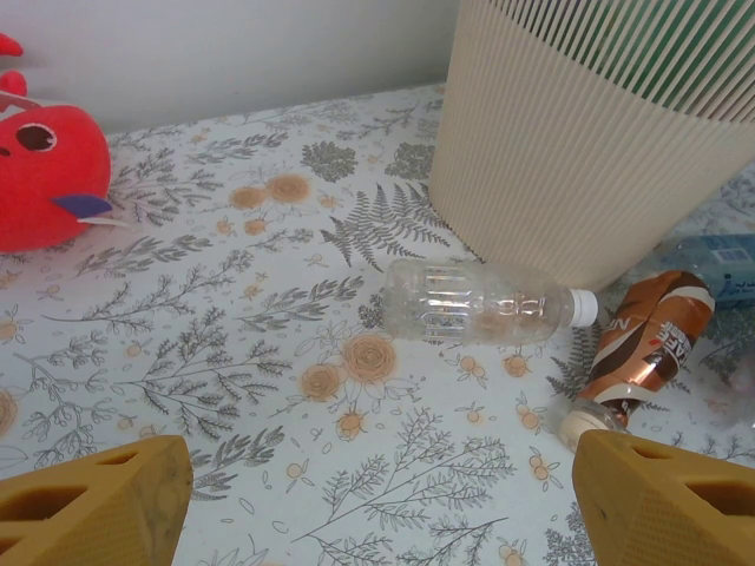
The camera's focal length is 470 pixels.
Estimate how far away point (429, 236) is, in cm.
43.8
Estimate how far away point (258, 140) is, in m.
0.489
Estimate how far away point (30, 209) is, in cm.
32.9
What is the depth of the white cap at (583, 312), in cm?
35.2
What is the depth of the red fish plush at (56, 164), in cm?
35.7
